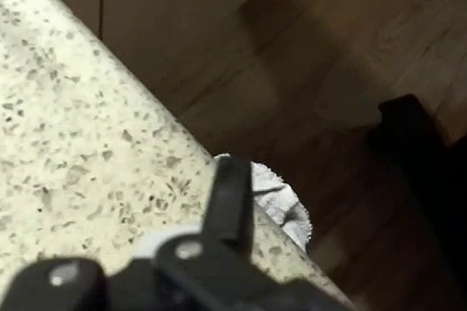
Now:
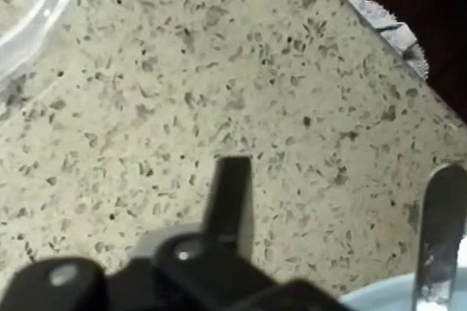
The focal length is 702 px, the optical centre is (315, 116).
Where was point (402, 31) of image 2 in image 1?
[285, 192]
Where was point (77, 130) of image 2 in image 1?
out of view
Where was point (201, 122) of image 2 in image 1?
hidden
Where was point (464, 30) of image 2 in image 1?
[392, 198]
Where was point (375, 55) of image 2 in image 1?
hidden
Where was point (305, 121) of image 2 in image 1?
hidden
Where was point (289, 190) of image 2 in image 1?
out of view
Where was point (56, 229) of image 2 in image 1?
out of view
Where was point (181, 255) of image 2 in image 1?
on the gripper
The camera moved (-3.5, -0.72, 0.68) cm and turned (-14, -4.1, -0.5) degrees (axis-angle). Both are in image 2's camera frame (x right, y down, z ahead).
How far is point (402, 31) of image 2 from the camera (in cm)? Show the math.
Same point in image 1: (285, 192)
Lens distortion: small
Without the rotation = (285, 192) rotated by (14, 4.1, 0.5) degrees = (336, 19)
Shift in x = 336 - 402 = -66 px
Pixels from centre = 336 - 315 = 21 px
Depth = (focal length * move right - pixels from centre * move ahead) / shift = (702 * (-3.5) - 21 * 0.68) / (-66) = (-2457 - 14.28) / (-66) = -2471.28 / (-66) = 37.4 cm
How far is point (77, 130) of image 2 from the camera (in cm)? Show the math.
Same point in image 1: out of view, so can't triangulate
Depth by eye ~ 25.5 cm
